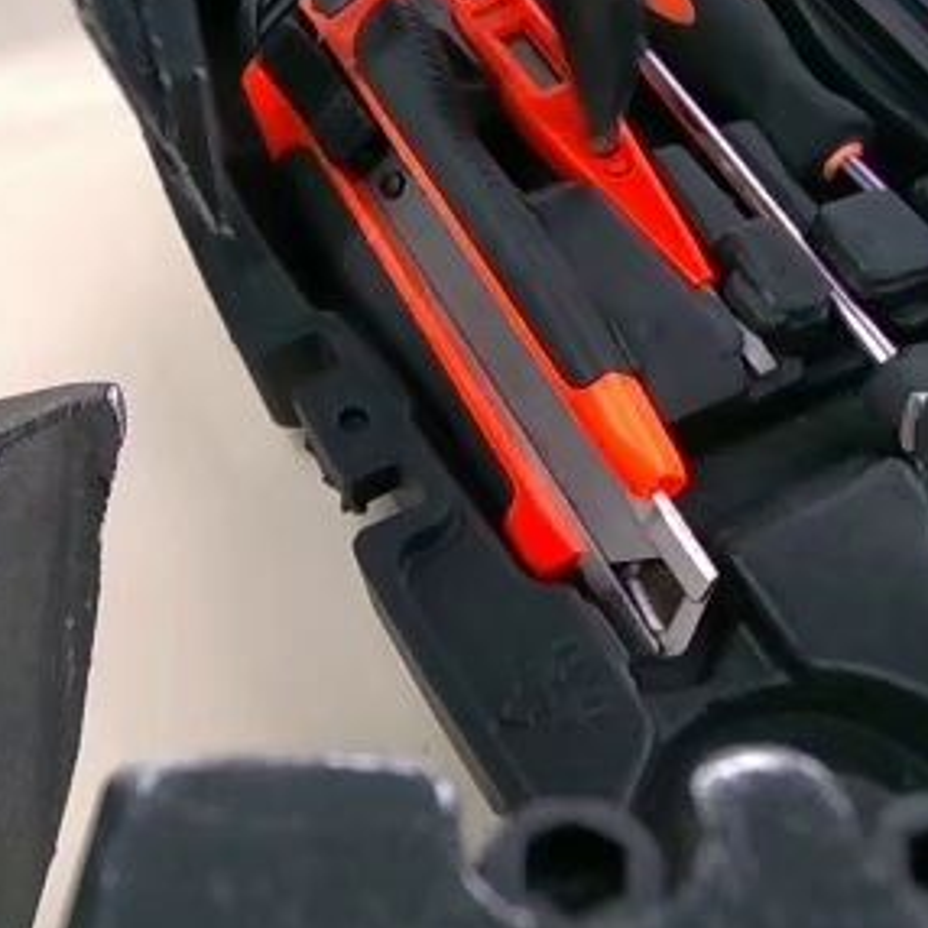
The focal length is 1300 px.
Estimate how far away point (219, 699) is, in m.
0.201
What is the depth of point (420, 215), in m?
0.223
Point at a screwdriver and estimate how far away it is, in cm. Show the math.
Location: (423, 225)
Endpoints: (387, 342), (554, 247)
Size in pixels = √((554 − 387)² + (342 − 247)²) = 192 px
Physical size ≈ 3.2 cm
Distance from the camera = focal length × physical size ÷ size in pixels = 1300 × 3.2 ÷ 192 = 21.7 cm
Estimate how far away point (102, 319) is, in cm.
24.1
